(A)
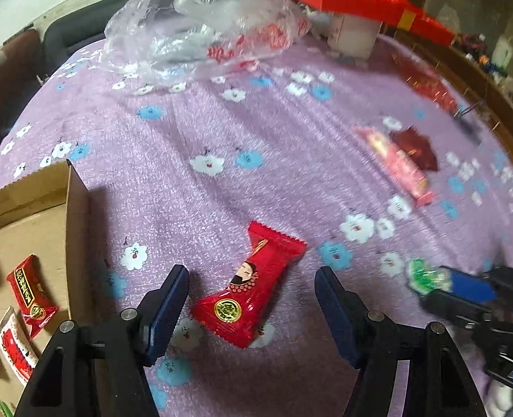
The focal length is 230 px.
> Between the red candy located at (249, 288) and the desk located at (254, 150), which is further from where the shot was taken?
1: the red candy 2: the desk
2
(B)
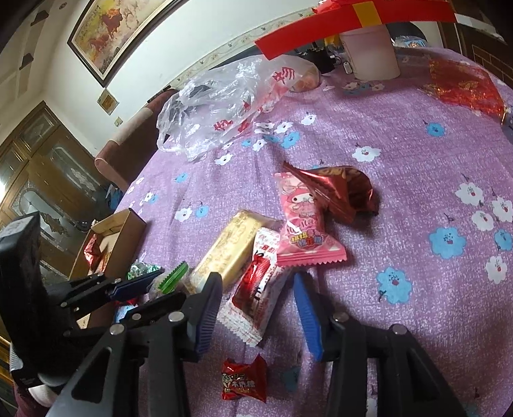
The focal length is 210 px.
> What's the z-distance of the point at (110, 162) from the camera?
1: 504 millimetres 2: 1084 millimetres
2
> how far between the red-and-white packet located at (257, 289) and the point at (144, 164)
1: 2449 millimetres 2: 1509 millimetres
2
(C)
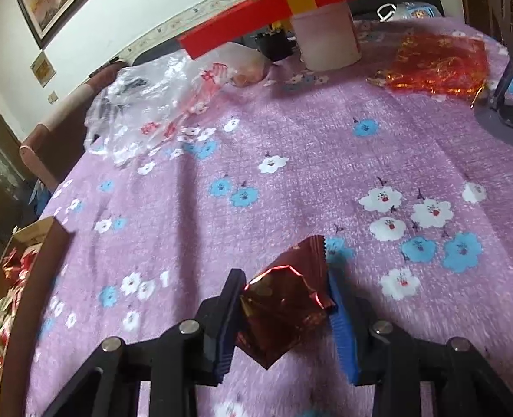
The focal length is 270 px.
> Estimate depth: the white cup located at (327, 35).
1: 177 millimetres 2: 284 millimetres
2
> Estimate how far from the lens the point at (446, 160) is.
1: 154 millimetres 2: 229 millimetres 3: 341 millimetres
1
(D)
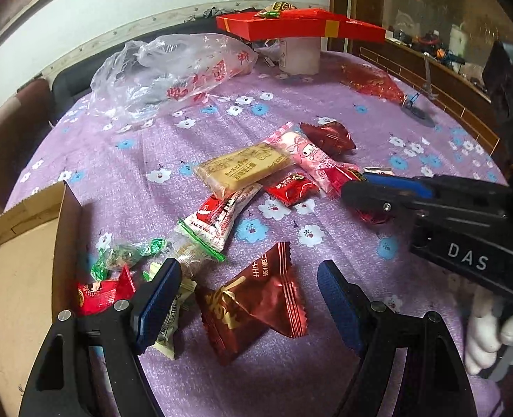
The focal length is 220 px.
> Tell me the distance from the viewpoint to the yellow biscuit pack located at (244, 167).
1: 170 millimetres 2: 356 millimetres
1
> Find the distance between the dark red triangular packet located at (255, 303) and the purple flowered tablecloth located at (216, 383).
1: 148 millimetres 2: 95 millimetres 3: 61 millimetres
3
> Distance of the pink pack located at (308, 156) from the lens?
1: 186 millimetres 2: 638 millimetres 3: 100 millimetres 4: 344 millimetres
1
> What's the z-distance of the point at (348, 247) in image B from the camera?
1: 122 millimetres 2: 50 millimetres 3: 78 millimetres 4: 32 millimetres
1
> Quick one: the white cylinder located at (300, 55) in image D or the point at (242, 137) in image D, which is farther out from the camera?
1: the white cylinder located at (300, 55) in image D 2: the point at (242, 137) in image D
1
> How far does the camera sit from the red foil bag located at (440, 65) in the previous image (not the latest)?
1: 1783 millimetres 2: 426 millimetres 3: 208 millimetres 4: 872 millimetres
3
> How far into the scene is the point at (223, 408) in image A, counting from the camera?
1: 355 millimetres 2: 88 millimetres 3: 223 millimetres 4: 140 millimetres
2
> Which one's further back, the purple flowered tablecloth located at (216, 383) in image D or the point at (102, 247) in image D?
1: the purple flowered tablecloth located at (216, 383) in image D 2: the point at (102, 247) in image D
2
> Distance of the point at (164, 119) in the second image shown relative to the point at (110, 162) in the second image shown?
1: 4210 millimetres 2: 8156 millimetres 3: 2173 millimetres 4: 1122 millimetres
4
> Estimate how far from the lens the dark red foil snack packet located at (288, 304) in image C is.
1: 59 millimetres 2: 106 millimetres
2
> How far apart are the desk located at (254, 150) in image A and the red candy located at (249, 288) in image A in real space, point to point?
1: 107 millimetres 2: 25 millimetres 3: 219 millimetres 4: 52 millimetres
1
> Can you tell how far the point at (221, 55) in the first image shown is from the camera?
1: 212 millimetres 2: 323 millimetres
1
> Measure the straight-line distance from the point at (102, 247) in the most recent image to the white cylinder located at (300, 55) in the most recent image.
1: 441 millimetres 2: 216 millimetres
1
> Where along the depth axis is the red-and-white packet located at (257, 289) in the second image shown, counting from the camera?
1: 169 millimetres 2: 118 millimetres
2
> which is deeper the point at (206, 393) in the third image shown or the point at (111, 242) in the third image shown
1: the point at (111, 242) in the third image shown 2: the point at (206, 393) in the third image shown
1
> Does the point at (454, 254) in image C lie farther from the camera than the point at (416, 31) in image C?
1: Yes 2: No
2
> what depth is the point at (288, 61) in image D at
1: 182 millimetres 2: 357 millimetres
2
